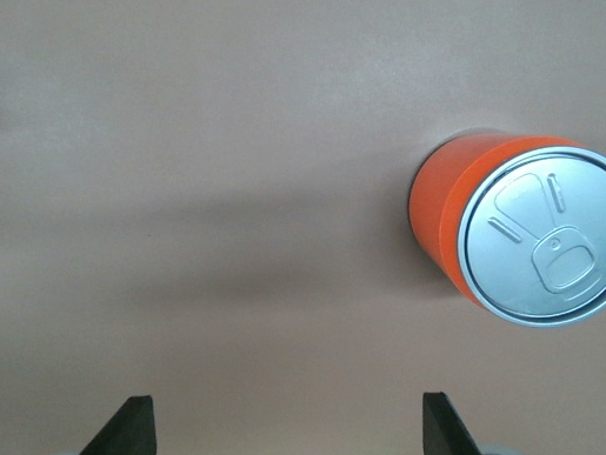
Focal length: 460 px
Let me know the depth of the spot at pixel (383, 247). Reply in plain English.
The spot at pixel (383, 247) has a depth from the camera of 610 mm.
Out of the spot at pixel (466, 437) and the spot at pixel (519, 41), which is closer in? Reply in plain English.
Between the spot at pixel (466, 437) and the spot at pixel (519, 41), the one closer to the camera is the spot at pixel (466, 437).
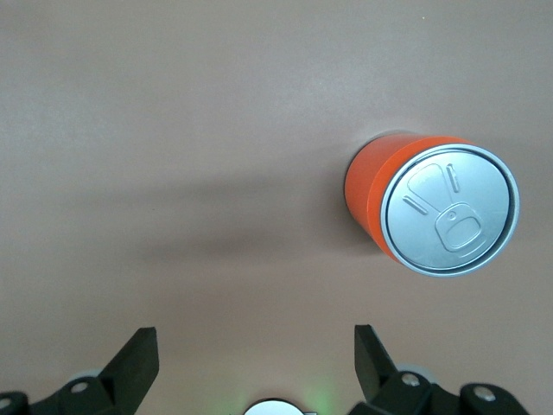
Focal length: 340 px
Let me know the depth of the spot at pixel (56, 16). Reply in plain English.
The spot at pixel (56, 16) has a depth from the camera of 546 mm.
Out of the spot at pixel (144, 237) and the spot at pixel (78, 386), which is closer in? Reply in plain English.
Between the spot at pixel (144, 237) and the spot at pixel (78, 386), the one closer to the camera is the spot at pixel (78, 386).
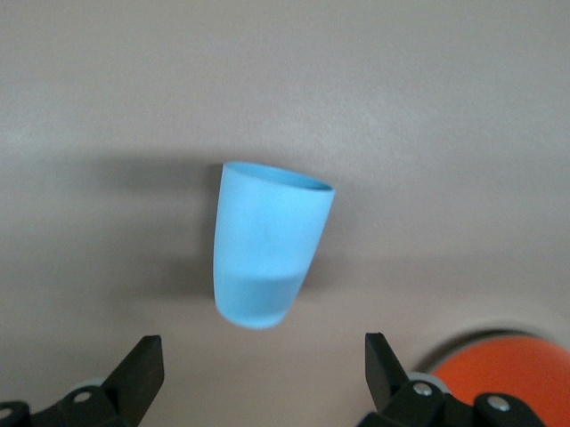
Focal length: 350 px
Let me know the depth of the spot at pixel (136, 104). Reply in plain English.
The spot at pixel (136, 104) has a depth from the camera of 253 mm.
